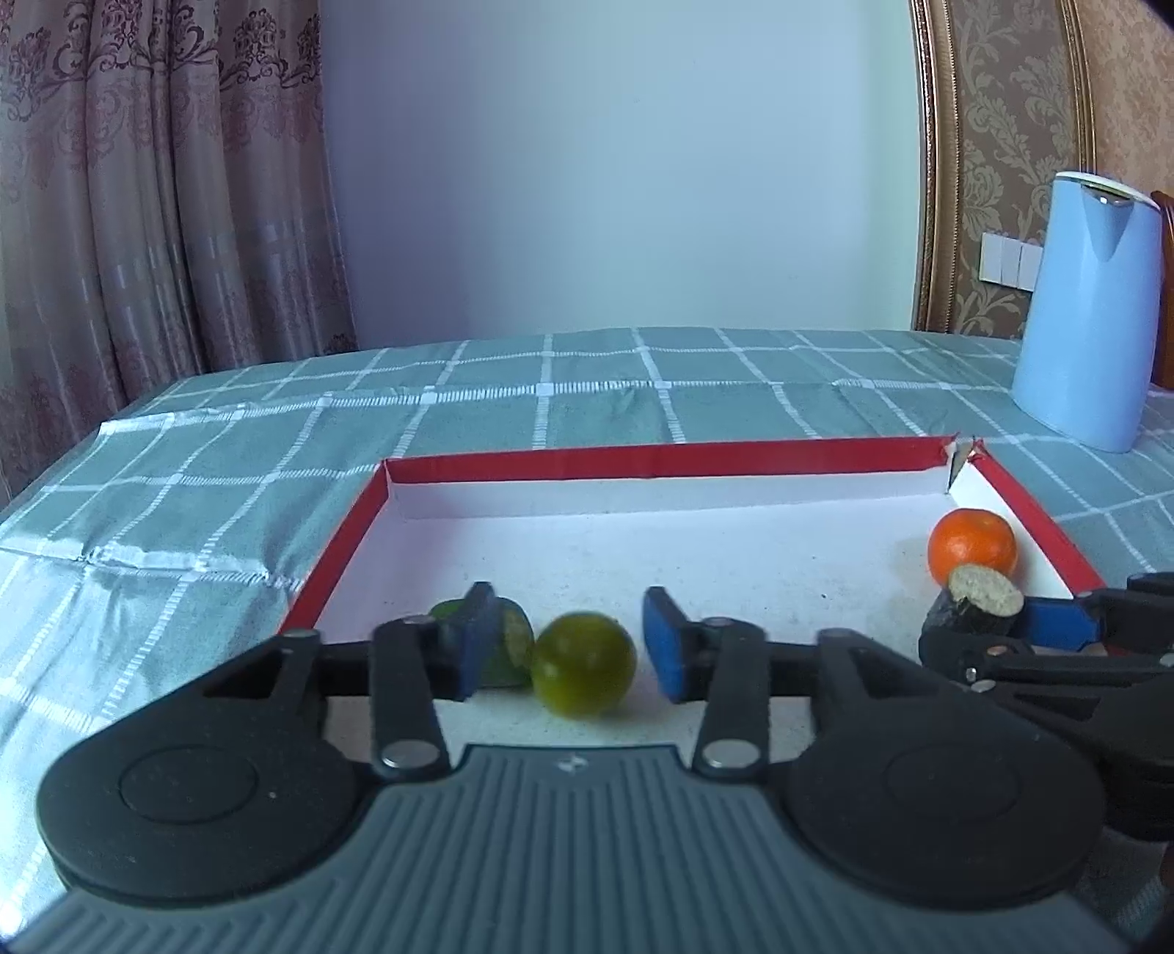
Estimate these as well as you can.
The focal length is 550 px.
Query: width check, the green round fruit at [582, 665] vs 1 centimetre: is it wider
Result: yes
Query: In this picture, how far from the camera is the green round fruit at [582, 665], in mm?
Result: 140
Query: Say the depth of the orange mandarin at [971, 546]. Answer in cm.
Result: 18.3
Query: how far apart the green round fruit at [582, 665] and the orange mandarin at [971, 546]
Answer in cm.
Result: 17.1
